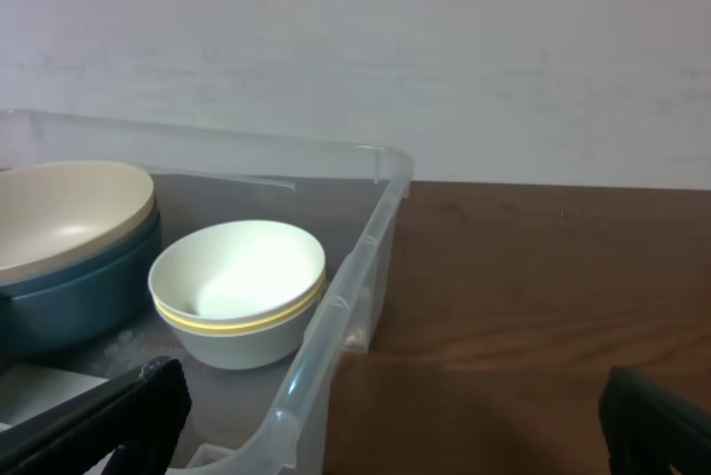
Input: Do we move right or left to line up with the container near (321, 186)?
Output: left
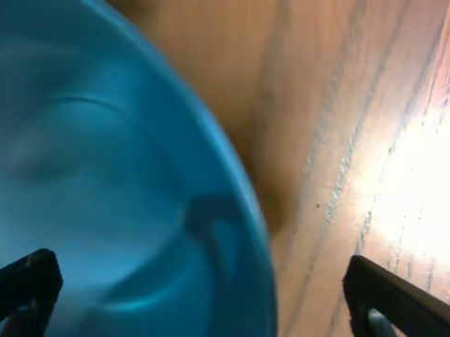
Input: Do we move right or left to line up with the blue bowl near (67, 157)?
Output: left
